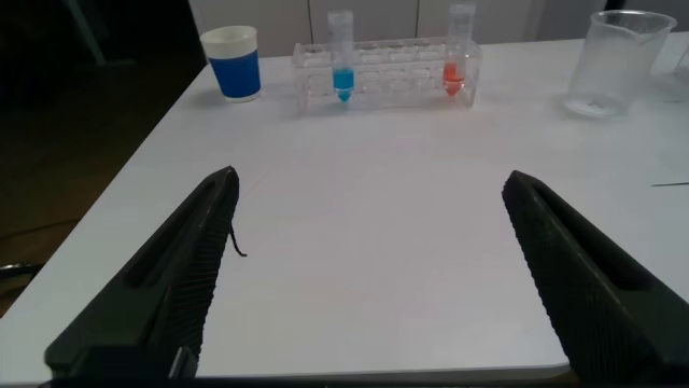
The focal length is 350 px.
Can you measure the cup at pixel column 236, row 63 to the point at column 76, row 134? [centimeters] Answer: 218.4 cm
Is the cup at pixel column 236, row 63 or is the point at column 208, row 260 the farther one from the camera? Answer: the cup at pixel column 236, row 63
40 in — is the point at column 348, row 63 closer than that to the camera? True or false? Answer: true
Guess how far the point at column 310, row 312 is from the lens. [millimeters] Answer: 248 mm
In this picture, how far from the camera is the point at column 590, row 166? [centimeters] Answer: 35.7 cm
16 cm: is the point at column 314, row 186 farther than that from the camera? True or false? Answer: true
